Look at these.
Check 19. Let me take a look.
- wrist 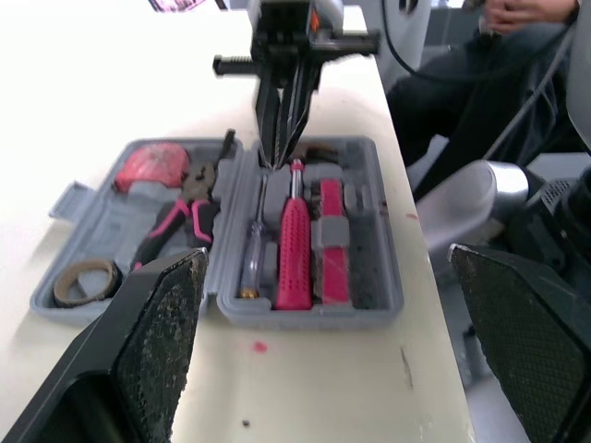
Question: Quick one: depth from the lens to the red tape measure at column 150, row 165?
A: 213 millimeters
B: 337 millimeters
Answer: B

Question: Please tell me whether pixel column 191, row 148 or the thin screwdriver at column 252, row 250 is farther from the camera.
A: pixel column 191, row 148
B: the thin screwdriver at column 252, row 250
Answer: A

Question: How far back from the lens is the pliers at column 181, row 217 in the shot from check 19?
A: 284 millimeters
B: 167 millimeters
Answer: A

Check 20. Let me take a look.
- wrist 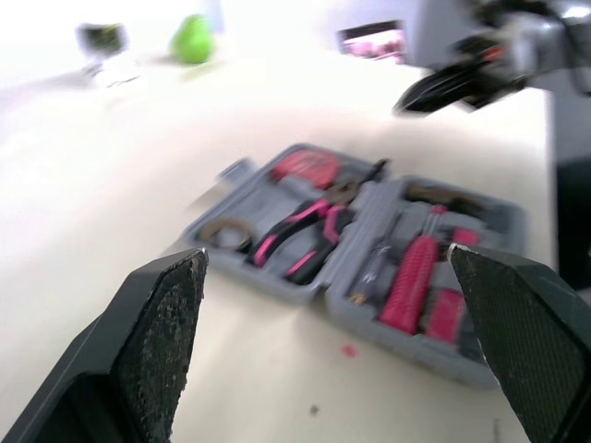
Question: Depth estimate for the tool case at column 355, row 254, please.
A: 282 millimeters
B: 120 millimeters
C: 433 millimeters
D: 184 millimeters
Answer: A

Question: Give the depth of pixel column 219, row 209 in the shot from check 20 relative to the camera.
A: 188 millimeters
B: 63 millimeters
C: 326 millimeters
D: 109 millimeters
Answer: C

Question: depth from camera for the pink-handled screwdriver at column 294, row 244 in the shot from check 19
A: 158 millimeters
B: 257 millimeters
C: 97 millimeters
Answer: B

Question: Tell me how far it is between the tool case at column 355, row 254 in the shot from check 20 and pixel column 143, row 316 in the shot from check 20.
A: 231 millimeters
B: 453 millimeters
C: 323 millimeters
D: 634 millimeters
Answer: A

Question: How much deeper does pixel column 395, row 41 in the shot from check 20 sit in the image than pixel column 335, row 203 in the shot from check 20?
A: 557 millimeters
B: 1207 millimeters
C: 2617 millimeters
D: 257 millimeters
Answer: A

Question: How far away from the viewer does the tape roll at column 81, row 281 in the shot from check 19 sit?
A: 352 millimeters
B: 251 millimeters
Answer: B

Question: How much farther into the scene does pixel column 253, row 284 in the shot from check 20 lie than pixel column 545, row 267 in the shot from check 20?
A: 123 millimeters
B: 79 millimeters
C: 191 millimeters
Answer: C

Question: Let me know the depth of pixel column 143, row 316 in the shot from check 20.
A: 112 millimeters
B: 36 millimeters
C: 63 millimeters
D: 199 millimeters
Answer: C

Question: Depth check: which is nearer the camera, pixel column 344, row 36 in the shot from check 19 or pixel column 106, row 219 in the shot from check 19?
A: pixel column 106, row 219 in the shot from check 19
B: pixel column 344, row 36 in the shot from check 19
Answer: B

